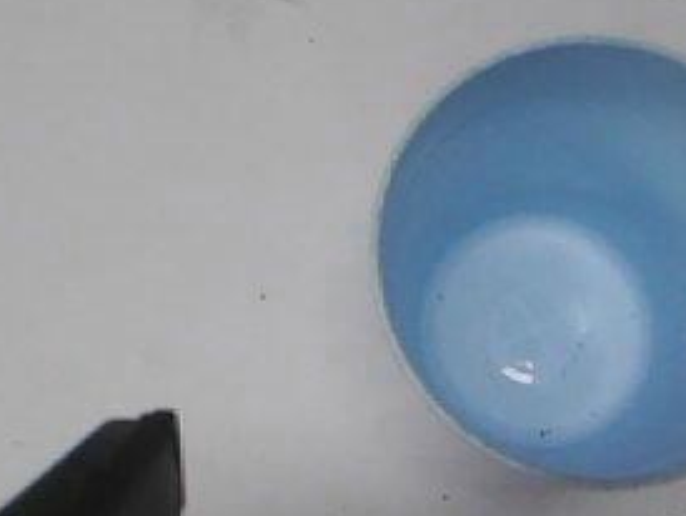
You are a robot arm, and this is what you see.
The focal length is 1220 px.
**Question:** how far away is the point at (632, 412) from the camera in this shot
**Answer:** 26.2 centimeters

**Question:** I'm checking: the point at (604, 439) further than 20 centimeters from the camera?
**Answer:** Yes

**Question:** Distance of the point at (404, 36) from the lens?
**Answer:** 29.7 centimeters

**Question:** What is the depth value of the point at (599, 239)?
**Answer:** 27.6 centimeters

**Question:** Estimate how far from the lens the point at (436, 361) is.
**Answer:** 27.5 centimeters

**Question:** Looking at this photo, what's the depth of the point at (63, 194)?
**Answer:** 28.7 centimeters

